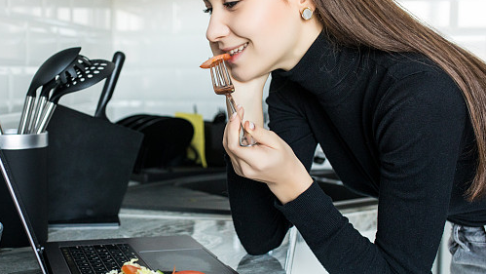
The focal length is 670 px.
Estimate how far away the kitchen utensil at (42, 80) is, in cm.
115.5
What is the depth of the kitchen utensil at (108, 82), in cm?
144.8
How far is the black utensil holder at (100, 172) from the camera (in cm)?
135.7
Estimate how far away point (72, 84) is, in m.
1.210
